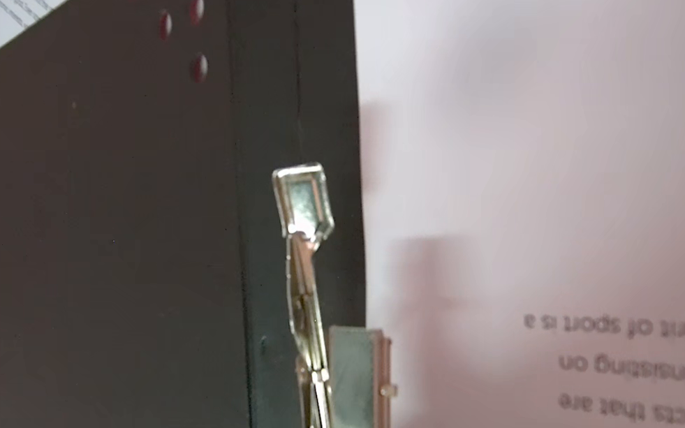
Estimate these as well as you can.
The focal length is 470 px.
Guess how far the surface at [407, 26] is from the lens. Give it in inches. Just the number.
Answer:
4.0
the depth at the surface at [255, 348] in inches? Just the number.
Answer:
4.7
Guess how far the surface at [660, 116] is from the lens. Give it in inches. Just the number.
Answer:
3.0
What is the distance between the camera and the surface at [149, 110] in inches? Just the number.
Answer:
5.8
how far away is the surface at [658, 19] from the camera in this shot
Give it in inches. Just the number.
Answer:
3.0
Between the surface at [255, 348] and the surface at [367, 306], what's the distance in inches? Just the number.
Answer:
1.3
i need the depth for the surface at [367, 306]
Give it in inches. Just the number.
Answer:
4.2
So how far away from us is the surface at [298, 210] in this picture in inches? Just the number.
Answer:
4.0
